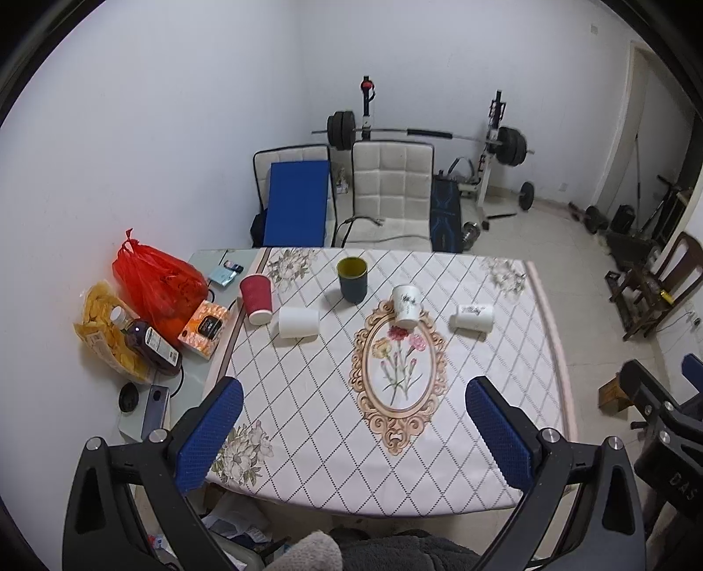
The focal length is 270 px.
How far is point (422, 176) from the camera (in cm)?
126.0
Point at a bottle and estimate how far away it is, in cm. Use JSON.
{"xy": [143, 337], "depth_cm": 48.3}
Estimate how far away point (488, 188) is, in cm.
238.3
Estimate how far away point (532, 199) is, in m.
2.152
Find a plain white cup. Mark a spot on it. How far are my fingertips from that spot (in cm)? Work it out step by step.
Where the fingertips would meet: pixel (353, 367), depth ~ 13.1 cm
Plain white cup: pixel (406, 296), depth ~ 65.4 cm
Ahead = object depth - fingertip depth = 65.4 - 13.1 = 52.3 cm
Right of the fingertips ~ 12.9 cm
Down from the fingertips ~ -3.7 cm
Total distance = sqrt(ahead**2 + right**2 + down**2) = sqrt(52.3**2 + 12.9**2 + (-3.7)**2) = 54.0 cm
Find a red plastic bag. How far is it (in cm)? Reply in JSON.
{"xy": [167, 290], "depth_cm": 61.6}
